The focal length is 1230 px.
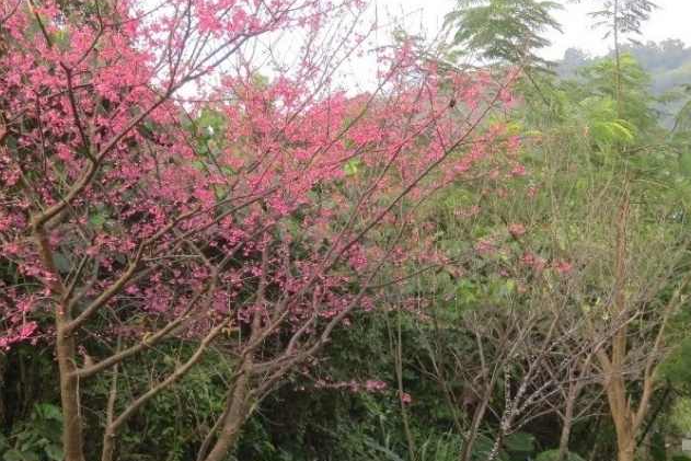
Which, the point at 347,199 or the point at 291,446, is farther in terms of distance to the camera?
the point at 291,446

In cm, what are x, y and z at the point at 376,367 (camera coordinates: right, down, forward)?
(33, 148, 1325)

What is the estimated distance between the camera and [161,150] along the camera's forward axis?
8367 millimetres

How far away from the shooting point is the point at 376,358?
13.4 metres

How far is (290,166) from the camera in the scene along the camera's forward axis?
8.14m

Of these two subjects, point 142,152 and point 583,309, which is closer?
point 142,152

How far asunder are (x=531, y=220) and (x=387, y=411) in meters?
3.04

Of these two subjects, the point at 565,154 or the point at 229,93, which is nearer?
the point at 229,93

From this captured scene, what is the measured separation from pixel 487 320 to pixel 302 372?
118 inches

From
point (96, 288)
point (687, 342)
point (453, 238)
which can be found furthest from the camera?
point (687, 342)

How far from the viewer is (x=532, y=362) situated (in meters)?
12.3

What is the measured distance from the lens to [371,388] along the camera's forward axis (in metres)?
11.9

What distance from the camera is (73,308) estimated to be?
918 centimetres

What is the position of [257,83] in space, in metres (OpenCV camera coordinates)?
(-0.59, -0.99, 8.27)

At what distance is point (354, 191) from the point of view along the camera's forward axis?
925 cm

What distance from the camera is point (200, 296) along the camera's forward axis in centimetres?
747

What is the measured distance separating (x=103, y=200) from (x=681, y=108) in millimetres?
11476

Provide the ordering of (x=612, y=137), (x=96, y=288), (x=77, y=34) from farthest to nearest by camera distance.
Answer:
(x=612, y=137) → (x=96, y=288) → (x=77, y=34)

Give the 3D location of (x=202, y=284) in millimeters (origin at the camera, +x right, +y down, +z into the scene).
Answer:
(-1011, 378, 8633)

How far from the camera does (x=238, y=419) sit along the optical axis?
308 inches

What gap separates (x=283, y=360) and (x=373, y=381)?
3.72 m

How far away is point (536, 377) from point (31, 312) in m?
7.96

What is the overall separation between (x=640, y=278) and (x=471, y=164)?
3956 millimetres
